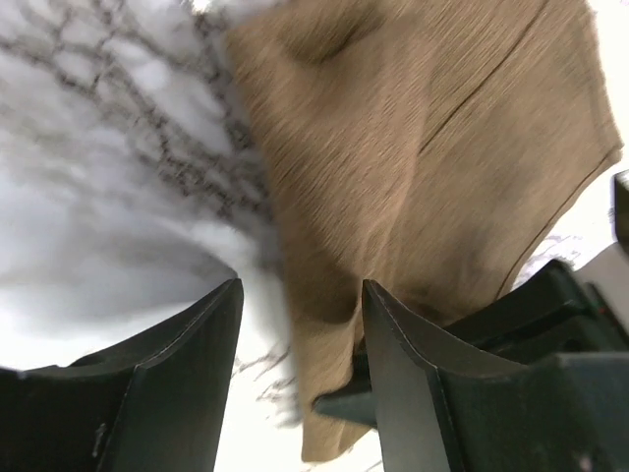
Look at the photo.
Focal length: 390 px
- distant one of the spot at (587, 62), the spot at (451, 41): spot at (587, 62)
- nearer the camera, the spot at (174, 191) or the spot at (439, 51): spot at (174, 191)
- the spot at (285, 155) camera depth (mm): 116
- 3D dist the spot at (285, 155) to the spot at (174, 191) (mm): 36
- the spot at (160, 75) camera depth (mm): 98
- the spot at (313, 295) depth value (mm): 146
